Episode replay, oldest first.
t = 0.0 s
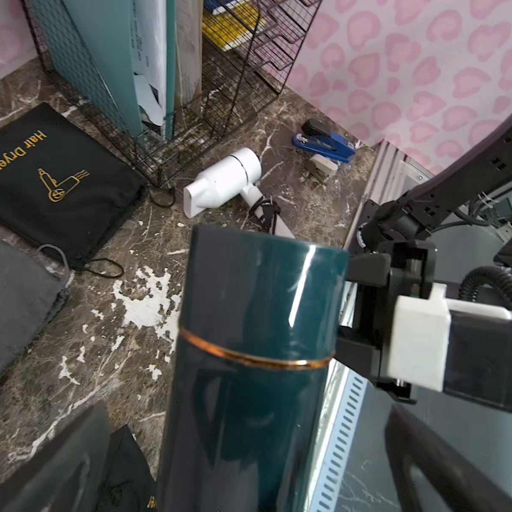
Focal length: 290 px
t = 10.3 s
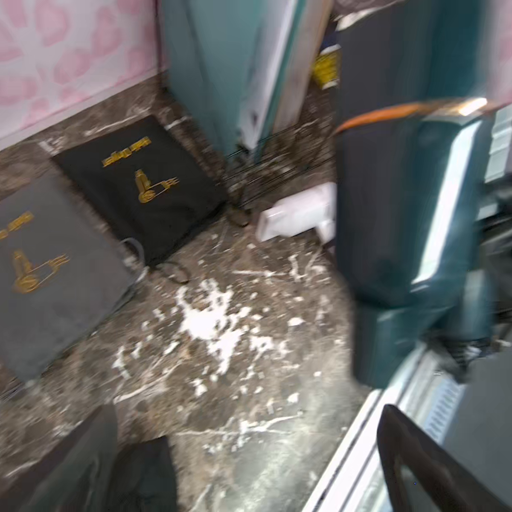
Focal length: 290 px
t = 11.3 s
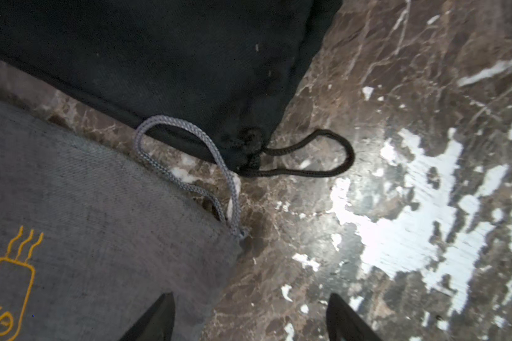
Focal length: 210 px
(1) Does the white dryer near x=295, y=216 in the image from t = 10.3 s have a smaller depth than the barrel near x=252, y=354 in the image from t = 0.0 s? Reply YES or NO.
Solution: NO
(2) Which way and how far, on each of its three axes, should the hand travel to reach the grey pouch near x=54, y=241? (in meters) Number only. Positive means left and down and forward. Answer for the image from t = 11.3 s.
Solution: (0.108, -0.010, 0.028)
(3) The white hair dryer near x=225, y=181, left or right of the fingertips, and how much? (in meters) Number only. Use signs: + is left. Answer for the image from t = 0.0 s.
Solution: 0.032
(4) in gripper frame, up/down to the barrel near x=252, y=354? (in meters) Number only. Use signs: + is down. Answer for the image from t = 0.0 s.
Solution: -0.024
